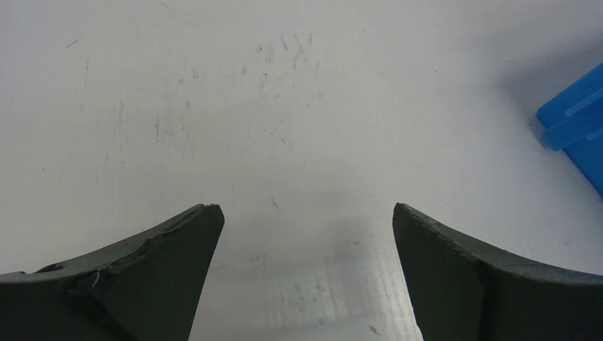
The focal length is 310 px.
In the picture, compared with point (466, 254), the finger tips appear higher.
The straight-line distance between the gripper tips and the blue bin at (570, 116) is 20.3 centimeters.
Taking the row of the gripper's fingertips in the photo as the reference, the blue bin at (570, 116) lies above it.
